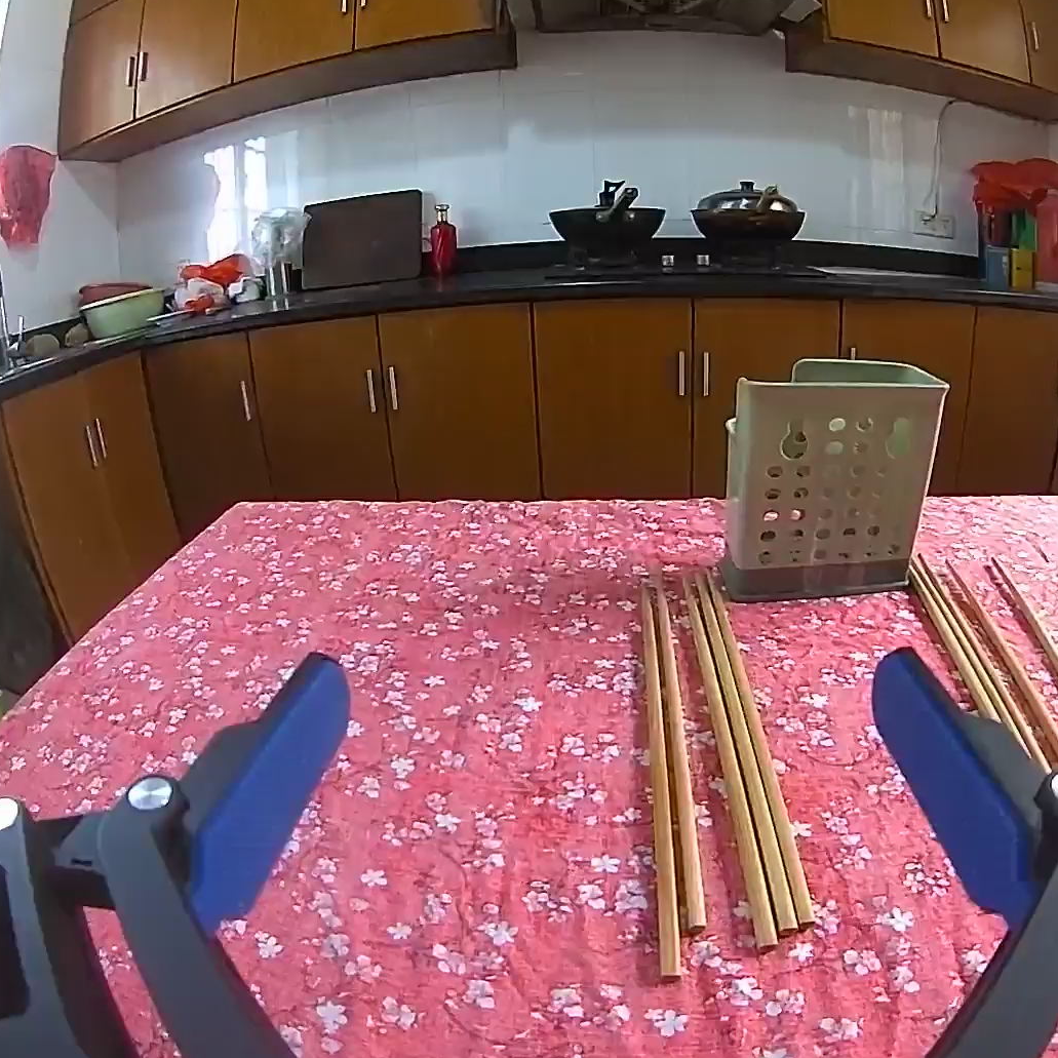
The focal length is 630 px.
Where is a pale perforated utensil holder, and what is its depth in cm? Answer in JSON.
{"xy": [830, 460], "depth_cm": 36.5}
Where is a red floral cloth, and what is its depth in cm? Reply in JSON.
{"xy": [448, 942], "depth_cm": 17.9}
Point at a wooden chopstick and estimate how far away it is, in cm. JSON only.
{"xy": [721, 613], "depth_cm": 38.4}
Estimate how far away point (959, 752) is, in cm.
7.8
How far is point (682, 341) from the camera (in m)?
1.49
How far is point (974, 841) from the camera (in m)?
0.07
